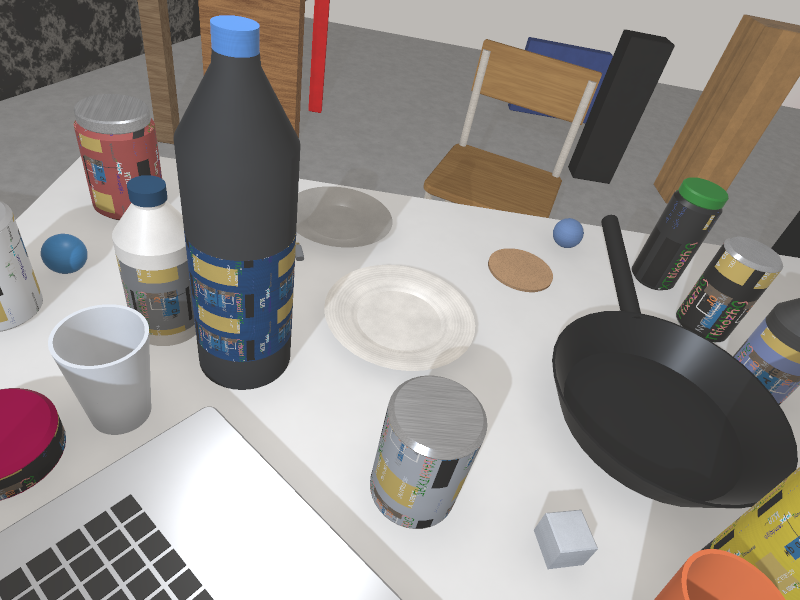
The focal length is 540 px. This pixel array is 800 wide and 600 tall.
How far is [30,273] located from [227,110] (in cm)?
30.8

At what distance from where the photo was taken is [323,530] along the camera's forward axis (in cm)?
41.5

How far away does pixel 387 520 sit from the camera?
442mm

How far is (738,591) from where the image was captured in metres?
0.357

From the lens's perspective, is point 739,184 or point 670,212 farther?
point 739,184

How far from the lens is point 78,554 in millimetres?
375

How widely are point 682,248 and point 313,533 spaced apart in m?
0.569

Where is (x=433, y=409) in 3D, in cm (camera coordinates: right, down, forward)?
(2.4, 8.0, 39.5)

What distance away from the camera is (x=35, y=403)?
1.407 feet

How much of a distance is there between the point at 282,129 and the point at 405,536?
324mm

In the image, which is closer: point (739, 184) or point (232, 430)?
point (232, 430)

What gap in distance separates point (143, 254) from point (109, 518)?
0.209m

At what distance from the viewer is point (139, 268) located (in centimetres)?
47.2

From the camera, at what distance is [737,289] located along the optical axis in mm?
626

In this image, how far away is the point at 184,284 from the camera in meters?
0.503

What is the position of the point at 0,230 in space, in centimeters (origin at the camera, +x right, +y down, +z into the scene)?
(-34.2, -6.0, 46.6)

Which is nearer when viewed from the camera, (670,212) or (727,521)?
(727,521)
